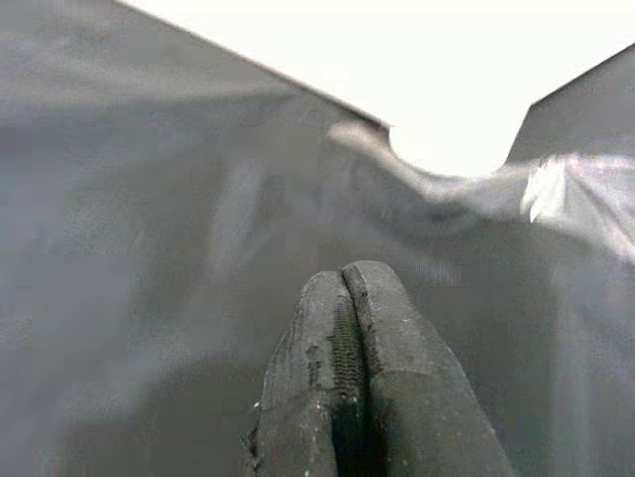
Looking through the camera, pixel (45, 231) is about 16.6 centimetres away.
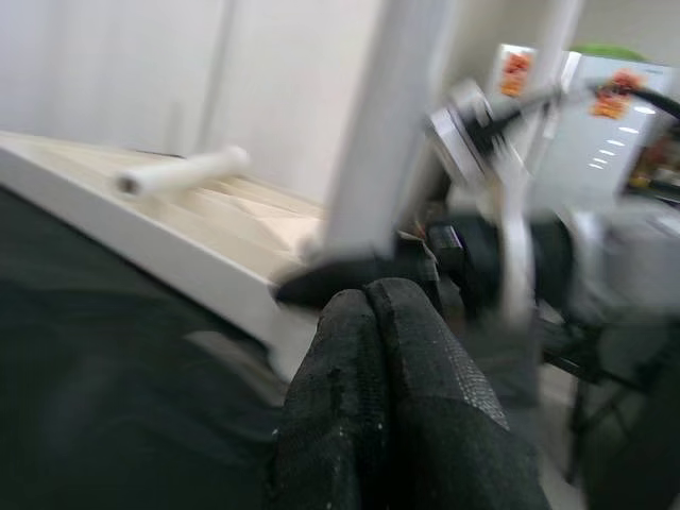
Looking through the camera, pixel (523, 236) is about 21.3 centimetres away.
